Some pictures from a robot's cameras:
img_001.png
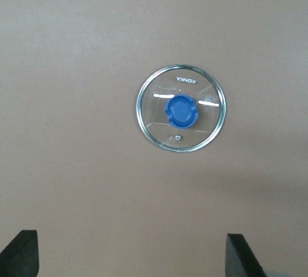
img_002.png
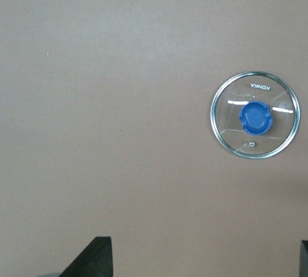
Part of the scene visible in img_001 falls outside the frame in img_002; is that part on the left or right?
right

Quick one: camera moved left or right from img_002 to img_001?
right

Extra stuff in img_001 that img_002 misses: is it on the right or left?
right

